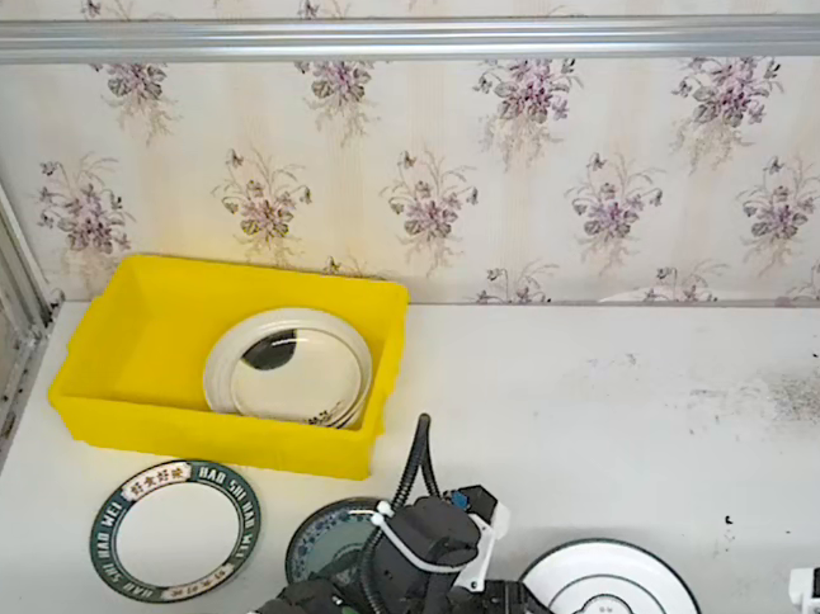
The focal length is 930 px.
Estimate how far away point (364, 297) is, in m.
1.234
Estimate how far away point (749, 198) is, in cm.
118.9
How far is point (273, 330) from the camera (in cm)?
114.6
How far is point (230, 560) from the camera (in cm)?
97.8
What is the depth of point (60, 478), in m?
1.045
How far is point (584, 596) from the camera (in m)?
0.858
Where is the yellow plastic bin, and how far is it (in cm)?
(259, 367), 111.4 cm
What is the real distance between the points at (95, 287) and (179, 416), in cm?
30.7
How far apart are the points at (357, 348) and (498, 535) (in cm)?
40.6
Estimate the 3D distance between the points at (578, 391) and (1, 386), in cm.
74.0
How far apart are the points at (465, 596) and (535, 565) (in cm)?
12.7
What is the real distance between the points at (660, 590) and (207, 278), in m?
0.674
